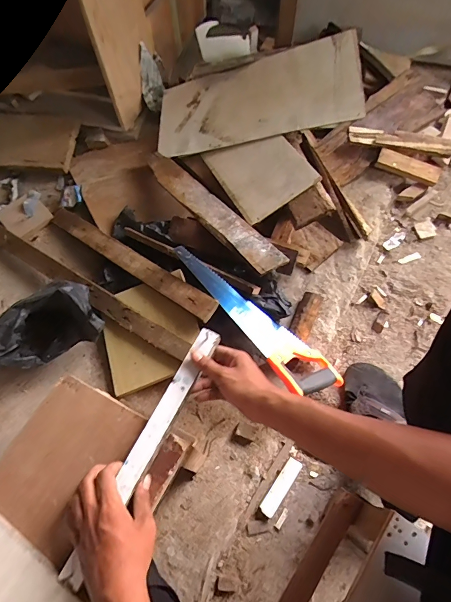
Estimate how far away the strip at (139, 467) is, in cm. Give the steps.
Edges: (213, 331), (68, 584)
Real span ≈ 38.4 cm
Apparent span = √((213 − 68)² + (584 − 331)²) = 292 px
Focal length ≈ 360 px
Distance = focal length × real span ÷ apparent span = 360 × 38.4 ÷ 292 = 47.3 cm
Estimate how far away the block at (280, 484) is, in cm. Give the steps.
Edges: (297, 460), (263, 515)
Real span ≈ 12.2 cm
Apparent span = √((297 − 263)² + (515 − 460)²) = 65 px
Distance = focal length × real span ÷ apparent span = 360 × 12.2 ÷ 65 = 67.6 cm
